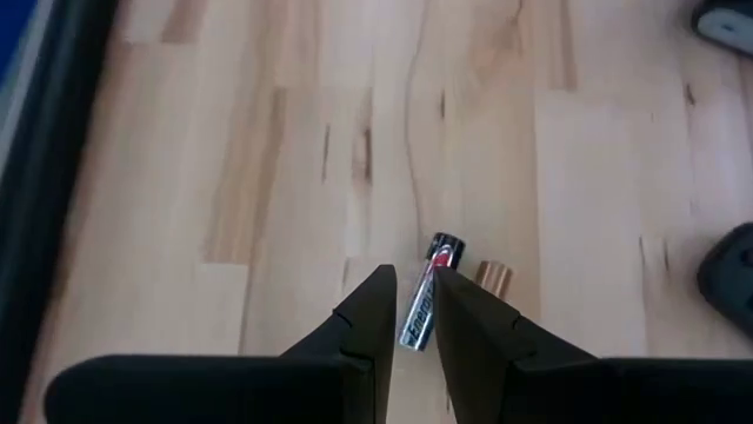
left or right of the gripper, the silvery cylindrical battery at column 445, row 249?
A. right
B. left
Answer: A.
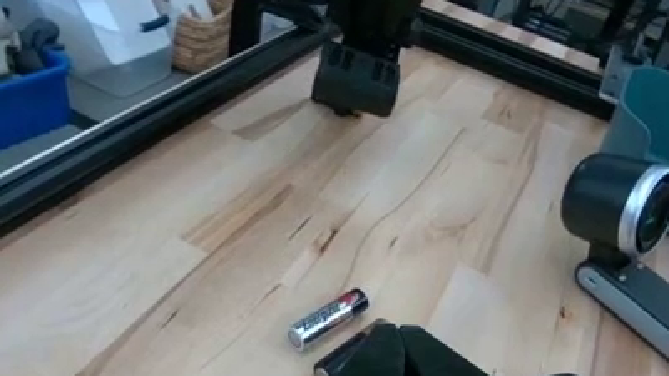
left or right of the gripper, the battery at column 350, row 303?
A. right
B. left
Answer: B.
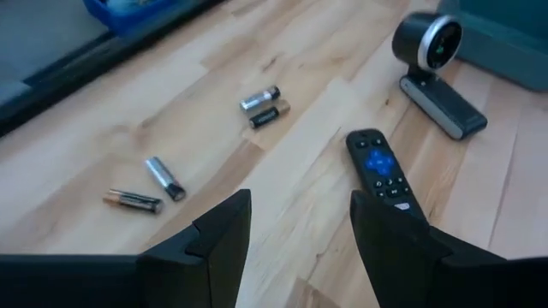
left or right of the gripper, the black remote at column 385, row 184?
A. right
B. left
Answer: A.
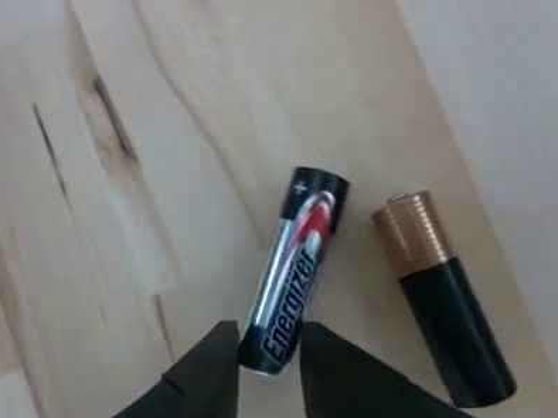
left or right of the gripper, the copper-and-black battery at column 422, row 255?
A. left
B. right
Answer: B.
